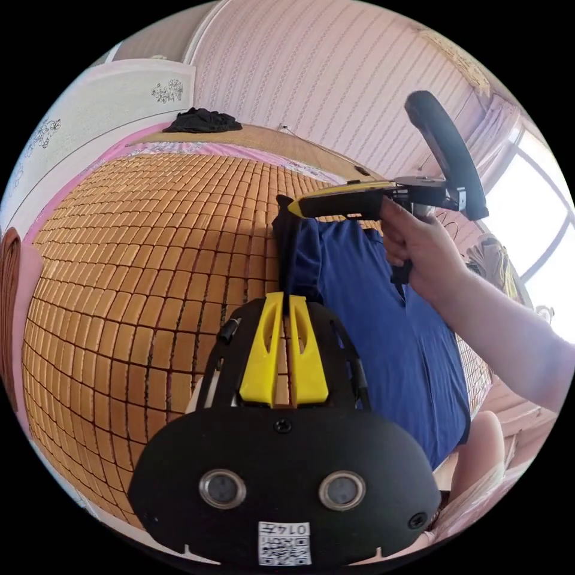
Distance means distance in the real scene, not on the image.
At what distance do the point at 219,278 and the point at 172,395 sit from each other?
152mm

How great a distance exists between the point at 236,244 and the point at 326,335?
0.219 meters

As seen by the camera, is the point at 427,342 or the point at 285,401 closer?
the point at 285,401

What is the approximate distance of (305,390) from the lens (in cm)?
6.2

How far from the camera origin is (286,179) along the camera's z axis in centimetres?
45.6

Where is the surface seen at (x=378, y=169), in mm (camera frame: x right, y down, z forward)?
(973, -1361, 1408)

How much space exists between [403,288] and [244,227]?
0.377 metres

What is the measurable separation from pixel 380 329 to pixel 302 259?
7.02 inches

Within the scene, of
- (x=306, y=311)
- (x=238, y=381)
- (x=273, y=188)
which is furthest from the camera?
(x=273, y=188)

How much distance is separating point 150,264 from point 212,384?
21.7 cm

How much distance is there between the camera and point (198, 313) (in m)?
0.179

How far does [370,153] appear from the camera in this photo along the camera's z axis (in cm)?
126.4

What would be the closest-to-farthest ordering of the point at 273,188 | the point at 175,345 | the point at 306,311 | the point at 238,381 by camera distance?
1. the point at 238,381
2. the point at 306,311
3. the point at 175,345
4. the point at 273,188

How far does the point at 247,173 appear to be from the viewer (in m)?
0.397

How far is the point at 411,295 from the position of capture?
1.170 ft

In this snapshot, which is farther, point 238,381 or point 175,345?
point 175,345

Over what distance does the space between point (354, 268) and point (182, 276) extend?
0.296 meters

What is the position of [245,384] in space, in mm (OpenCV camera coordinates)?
(-19, 38, 63)

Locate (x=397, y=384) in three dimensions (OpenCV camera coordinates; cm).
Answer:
(17.2, 14.8, 21.5)

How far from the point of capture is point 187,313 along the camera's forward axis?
0.571 ft

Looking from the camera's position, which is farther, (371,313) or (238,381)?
(371,313)

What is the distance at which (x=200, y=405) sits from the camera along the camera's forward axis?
5.4 centimetres

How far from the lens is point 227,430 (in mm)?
42
